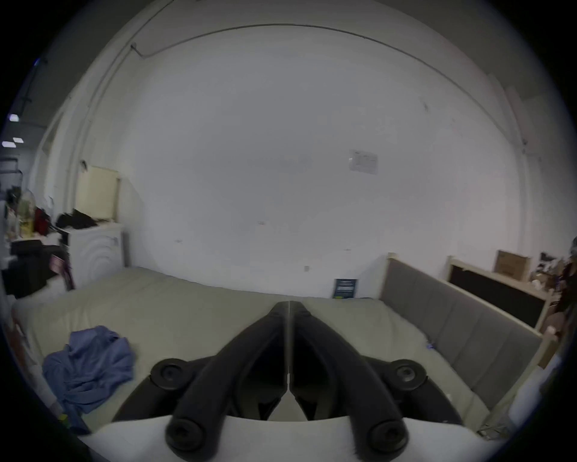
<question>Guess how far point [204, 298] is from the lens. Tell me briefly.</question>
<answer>About 88.8 cm.</answer>
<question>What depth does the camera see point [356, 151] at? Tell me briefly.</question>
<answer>105.8 cm from the camera.</answer>
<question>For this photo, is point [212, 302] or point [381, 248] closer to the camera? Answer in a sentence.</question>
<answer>Point [212, 302] is nearer.</answer>
